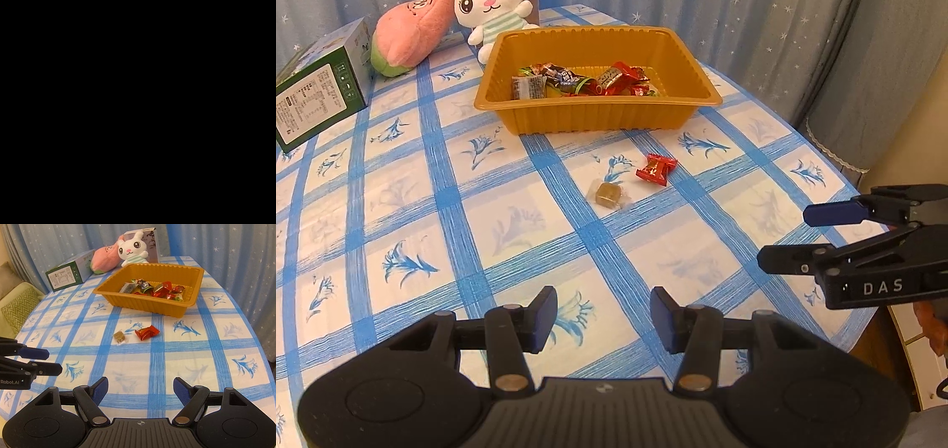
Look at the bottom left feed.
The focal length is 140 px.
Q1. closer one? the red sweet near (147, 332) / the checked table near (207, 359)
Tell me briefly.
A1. The checked table, it seems.

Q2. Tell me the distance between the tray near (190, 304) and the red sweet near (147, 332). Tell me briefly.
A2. Looks like 4.1 inches.

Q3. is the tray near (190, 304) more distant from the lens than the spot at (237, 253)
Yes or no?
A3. no

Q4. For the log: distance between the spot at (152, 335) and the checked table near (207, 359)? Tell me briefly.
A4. approx 4.8 inches

